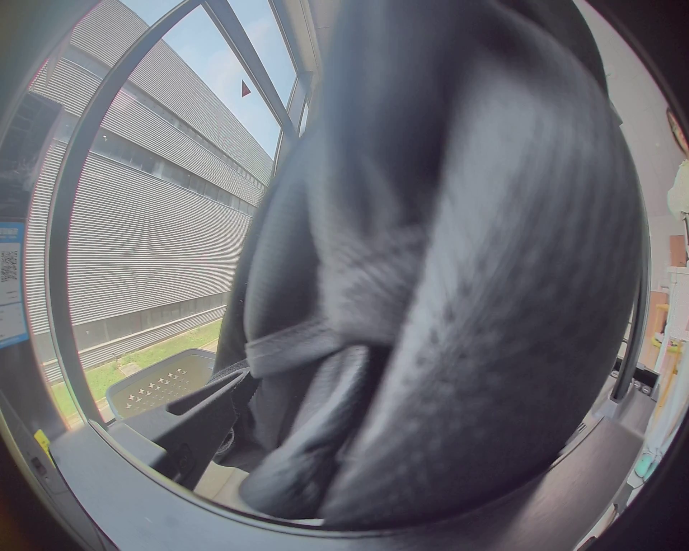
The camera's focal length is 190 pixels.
est. distance point (299, 123) to point (205, 357) (centimeters): 193.4
measured depth of point (299, 123) (centimeters): 142.9
lens-to-point (205, 357) distance (centimeters): 52.8
